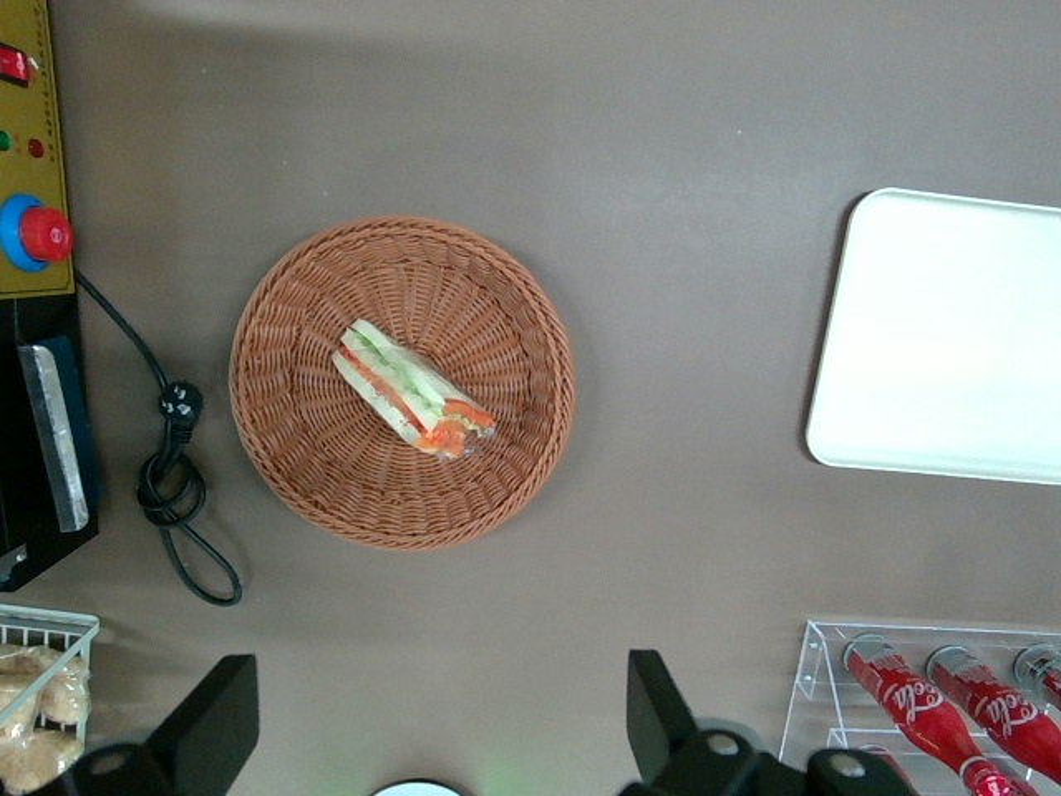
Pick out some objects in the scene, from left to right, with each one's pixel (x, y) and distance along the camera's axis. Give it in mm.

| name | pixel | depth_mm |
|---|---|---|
| yellow and black machine | [48, 476] | 519 |
| plastic-wrapped bread | [65, 698] | 584 |
| white wire basket | [70, 634] | 614 |
| wrapped sandwich | [428, 412] | 508 |
| brown wicker basket | [446, 292] | 579 |
| clear plastic bin | [828, 708] | 688 |
| red soda bottle | [914, 703] | 575 |
| white rectangular tray | [942, 349] | 613 |
| red soda bottle | [1020, 728] | 553 |

